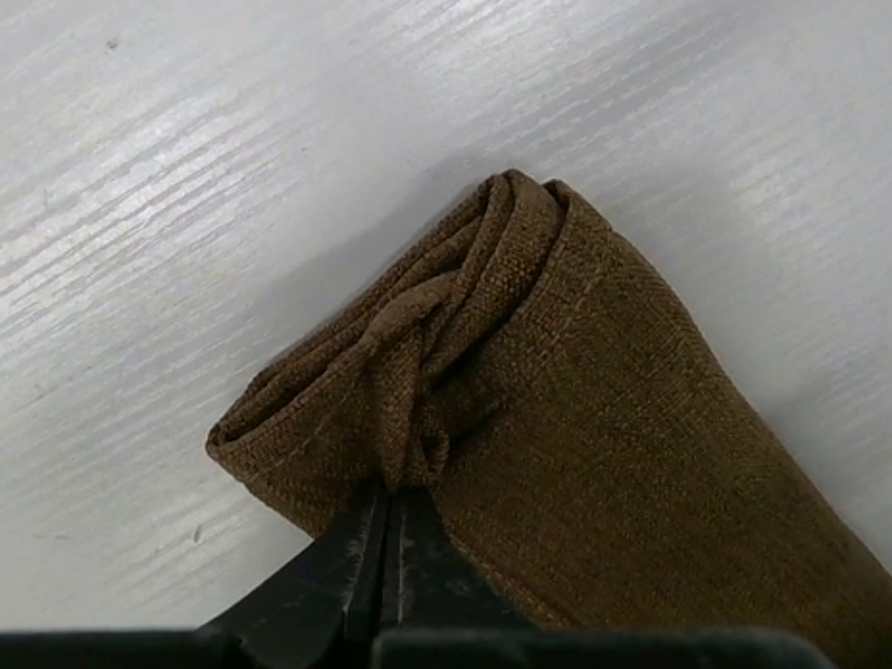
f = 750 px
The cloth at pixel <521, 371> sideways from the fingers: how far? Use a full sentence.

Compared with the fingertips, the cloth at pixel <521, 371> sits off to the side by 2.5 cm to the right.

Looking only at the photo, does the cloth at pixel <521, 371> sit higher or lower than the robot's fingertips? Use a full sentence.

The cloth at pixel <521, 371> is higher in the photo.

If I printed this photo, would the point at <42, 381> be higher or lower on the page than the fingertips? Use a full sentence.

In the photo, the point at <42, 381> appears higher than the fingertips.

